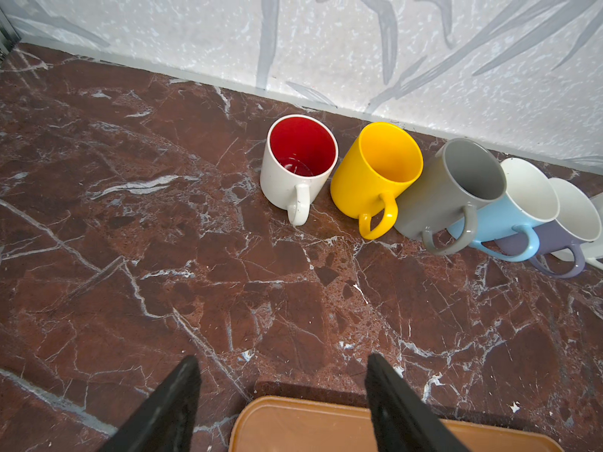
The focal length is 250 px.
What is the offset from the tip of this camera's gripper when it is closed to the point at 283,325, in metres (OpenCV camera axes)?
(-0.014, 0.055, 0.196)

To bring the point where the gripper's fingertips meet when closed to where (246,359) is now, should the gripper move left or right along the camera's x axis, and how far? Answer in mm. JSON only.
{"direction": "left", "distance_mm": 51}

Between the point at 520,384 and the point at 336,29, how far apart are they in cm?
50.8

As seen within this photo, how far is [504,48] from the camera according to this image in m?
0.40

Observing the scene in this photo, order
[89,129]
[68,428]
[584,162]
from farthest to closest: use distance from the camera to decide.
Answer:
1. [584,162]
2. [89,129]
3. [68,428]

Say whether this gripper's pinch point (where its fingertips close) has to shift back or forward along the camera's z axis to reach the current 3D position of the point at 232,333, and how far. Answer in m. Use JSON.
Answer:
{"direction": "forward", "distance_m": 0.178}

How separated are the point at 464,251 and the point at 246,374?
1.146ft

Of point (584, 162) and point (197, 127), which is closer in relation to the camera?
point (197, 127)

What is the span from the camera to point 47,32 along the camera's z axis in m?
0.36

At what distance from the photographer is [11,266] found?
23.7 cm

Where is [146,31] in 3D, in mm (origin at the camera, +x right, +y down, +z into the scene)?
(-234, -274, 366)

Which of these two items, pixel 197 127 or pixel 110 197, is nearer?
pixel 110 197

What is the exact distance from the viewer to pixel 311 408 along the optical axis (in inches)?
10.35

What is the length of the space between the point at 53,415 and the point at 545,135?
848 mm

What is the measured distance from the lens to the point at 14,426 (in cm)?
19.8

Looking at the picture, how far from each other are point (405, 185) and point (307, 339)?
0.19 metres

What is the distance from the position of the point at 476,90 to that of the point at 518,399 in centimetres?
43.7

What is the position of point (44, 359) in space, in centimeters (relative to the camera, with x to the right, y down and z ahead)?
(-23.9, 11.6, 21.9)

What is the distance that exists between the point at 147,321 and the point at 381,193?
0.933 feet

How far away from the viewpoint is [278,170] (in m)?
0.28

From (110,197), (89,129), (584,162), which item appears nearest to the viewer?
(110,197)

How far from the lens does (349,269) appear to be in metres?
0.34

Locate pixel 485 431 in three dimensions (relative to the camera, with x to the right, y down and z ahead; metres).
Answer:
(0.207, 0.217, 0.303)

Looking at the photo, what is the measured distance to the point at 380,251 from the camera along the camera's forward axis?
1.185 feet

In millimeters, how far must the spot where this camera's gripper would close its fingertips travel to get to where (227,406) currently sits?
203

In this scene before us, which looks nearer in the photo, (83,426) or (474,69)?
(83,426)

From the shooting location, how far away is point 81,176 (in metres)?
0.29
